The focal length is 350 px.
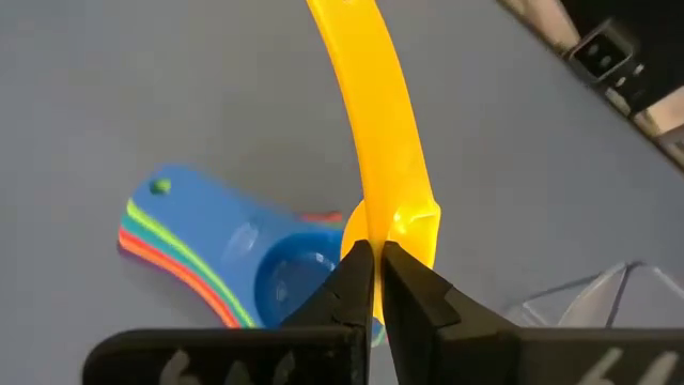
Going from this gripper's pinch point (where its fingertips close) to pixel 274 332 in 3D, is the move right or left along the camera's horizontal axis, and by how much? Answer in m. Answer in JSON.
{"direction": "left", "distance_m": 0.017}

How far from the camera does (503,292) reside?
10.60 inches

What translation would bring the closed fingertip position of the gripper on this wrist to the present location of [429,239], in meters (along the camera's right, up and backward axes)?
(0.017, 0.005, -0.003)

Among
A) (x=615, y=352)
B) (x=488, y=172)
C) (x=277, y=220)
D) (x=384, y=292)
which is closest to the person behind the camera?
(x=615, y=352)

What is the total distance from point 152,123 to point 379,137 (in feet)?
0.631

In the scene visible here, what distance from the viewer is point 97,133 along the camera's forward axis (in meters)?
0.218

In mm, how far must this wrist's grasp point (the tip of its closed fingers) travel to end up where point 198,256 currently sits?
99

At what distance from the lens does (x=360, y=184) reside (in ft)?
0.854

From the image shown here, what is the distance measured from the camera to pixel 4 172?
197 millimetres

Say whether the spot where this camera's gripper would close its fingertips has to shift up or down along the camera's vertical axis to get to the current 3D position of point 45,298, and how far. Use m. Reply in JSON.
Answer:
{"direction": "down", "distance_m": 0.036}

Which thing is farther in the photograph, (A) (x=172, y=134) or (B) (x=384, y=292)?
(A) (x=172, y=134)

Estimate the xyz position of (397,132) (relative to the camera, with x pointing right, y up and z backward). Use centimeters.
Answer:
(1.5, 1.9, -10.3)

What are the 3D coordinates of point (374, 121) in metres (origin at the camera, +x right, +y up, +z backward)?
(0.008, 0.021, -0.100)

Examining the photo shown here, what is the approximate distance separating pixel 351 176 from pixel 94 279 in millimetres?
172

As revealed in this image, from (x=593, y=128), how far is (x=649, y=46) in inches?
3.83

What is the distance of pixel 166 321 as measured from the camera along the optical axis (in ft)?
0.643

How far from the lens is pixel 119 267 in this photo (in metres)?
0.198

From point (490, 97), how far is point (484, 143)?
0.177 feet

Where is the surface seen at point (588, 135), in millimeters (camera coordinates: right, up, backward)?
(256, 64, -361)

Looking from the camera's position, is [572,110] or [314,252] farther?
[572,110]

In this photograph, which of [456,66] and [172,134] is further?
[456,66]

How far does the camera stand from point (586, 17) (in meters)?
0.382

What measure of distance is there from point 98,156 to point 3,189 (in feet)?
0.161

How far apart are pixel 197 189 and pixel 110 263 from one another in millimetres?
75

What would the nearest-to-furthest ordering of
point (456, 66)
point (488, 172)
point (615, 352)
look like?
point (615, 352)
point (488, 172)
point (456, 66)

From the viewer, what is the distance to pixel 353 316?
0.202 ft

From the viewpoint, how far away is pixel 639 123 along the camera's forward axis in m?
0.391
